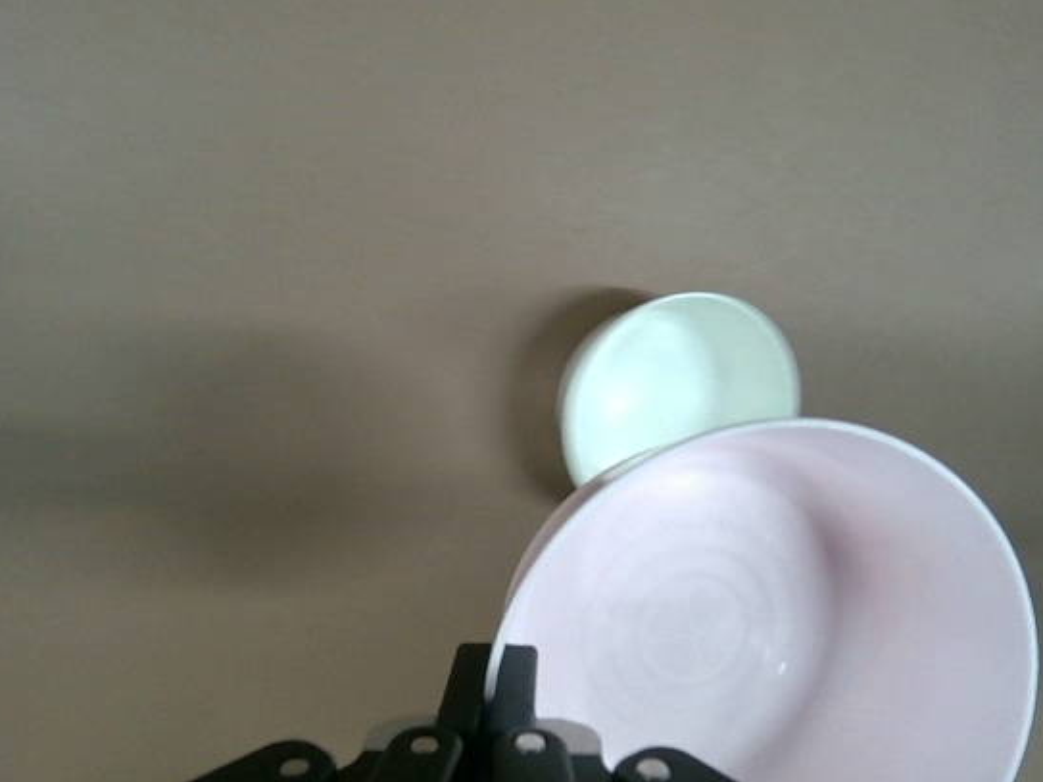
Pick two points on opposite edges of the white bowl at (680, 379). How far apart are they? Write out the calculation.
Actual size ≈ 12.1 cm
Opposite edges: (559, 411), (784, 338)
Size in the image = √((784 − 559)² + (411 − 338)²) = 237 px
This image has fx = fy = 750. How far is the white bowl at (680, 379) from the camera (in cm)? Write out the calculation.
Distance from the camera = focal length × actual size / size in the image = 750 × 12.1 / 237 = 38.3 cm
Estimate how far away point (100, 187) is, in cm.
29.9
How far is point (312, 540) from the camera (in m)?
0.361
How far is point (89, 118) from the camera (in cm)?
29.2
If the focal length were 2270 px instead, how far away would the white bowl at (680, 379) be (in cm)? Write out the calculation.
Distance from the camera = focal length × actual size / size in the image = 2270 × 12.1 / 237 = 115.9 cm
